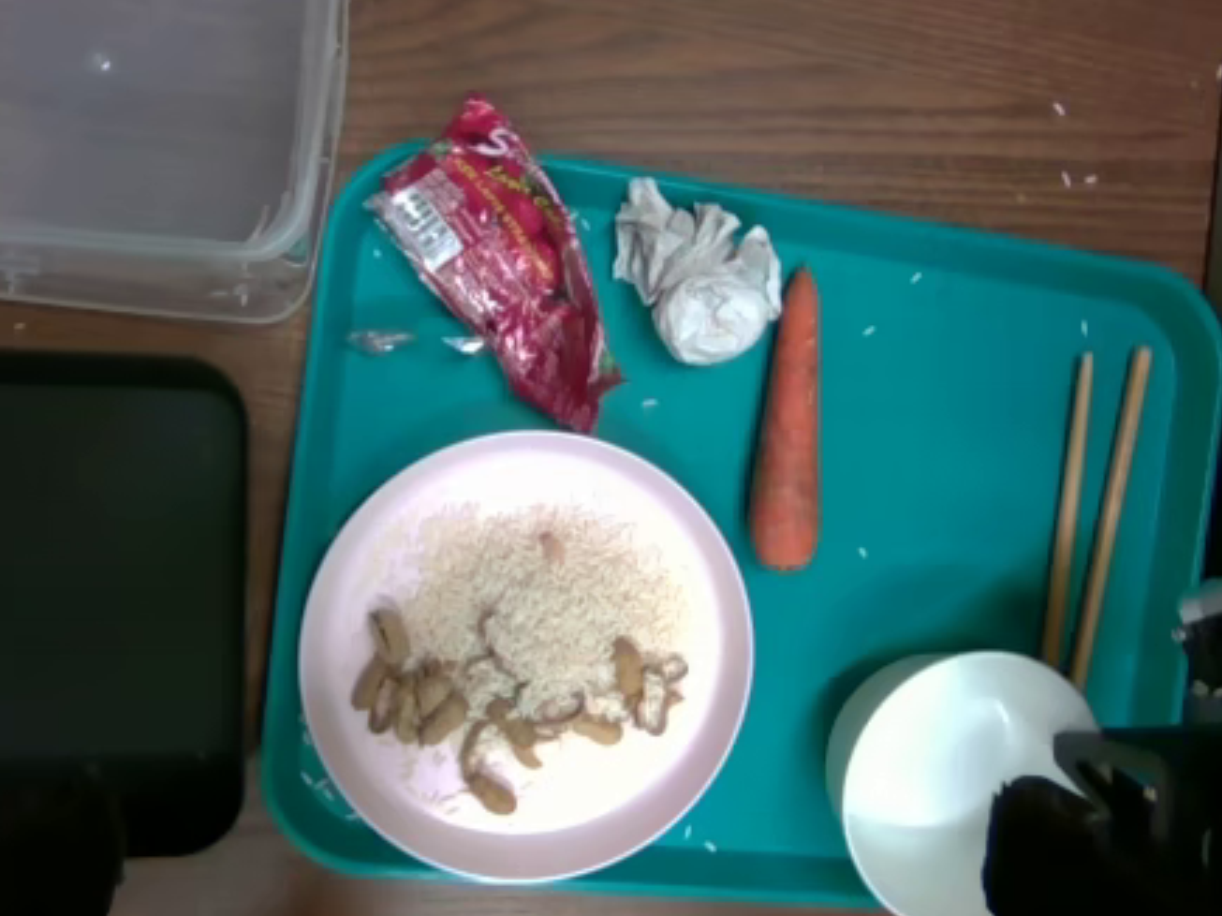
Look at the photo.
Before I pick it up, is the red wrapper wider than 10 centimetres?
No.
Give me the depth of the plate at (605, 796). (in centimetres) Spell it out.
Thirty-nine centimetres.
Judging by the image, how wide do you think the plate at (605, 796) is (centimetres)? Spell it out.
Nineteen centimetres.
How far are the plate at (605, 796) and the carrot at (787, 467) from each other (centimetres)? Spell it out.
Sixteen centimetres.
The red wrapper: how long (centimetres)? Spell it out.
Twelve centimetres.
